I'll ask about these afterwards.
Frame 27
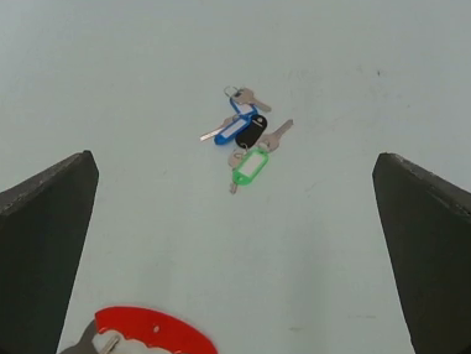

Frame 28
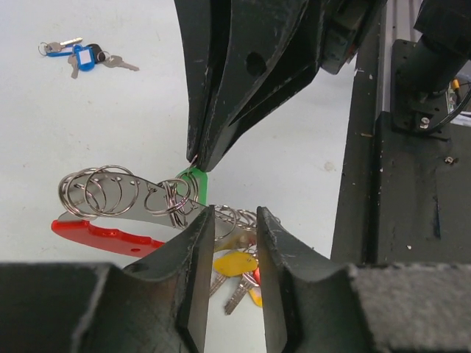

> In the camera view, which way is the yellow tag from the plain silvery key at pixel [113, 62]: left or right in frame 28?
right
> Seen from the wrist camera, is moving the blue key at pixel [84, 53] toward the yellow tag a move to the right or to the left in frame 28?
right
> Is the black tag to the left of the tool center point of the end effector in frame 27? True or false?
false
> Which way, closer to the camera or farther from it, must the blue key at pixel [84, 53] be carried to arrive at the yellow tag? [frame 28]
closer
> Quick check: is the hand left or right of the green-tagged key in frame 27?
left
